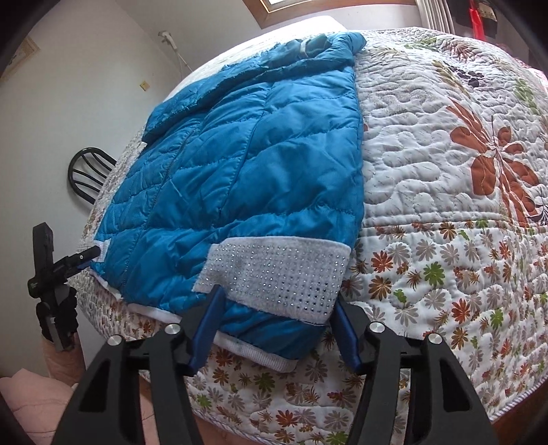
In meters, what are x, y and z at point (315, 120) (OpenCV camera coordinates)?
(0.033, -0.089, 0.146)

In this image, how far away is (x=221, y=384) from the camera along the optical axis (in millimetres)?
117

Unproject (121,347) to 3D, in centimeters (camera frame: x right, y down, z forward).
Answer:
(-5.8, 4.3, 5.5)

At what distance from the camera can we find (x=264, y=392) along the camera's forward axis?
0.105 m

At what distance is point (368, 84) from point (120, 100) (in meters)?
1.808

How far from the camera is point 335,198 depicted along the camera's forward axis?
0.354 ft

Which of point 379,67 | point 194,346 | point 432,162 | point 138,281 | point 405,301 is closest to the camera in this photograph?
point 194,346

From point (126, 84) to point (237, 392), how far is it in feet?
6.681

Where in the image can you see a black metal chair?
[86, 171]

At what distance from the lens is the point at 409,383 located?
0.073 m

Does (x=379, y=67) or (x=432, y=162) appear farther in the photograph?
(x=379, y=67)

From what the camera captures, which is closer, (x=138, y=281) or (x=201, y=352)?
(x=201, y=352)

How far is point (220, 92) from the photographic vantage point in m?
0.276

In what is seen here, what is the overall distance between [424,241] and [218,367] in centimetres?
16.0

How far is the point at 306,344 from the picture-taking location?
97mm

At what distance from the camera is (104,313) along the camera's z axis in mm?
221

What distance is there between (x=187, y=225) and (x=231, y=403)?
5.99 inches

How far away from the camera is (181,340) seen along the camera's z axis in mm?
70
